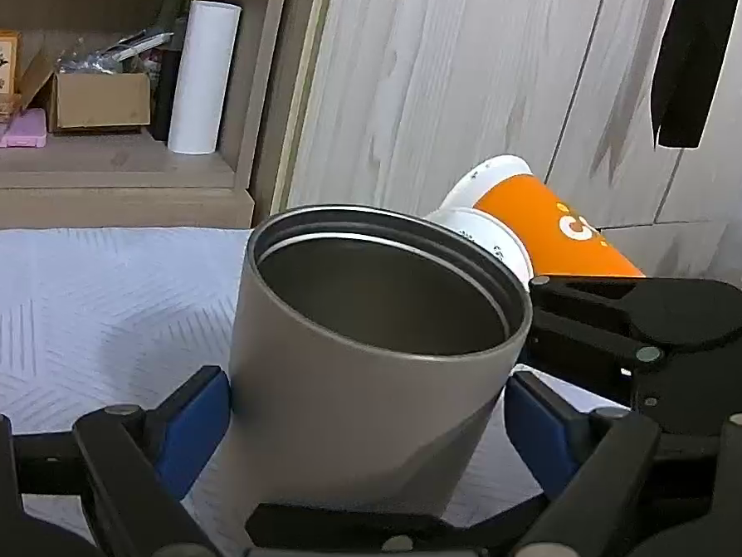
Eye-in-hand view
Operator: in the frame, does the grey metal cup located at (362,363) sit left or right of the pale patterned cloth located at (38,305)?
Robot: Right
Operator: Is the grey metal cup located at (362,363) more than 1 inch wide?
Robot: Yes
Operator: In this photo, with respect to the orange paper cup located at (553,230), does the grey metal cup located at (362,363) appear left or right?
Robot: Left
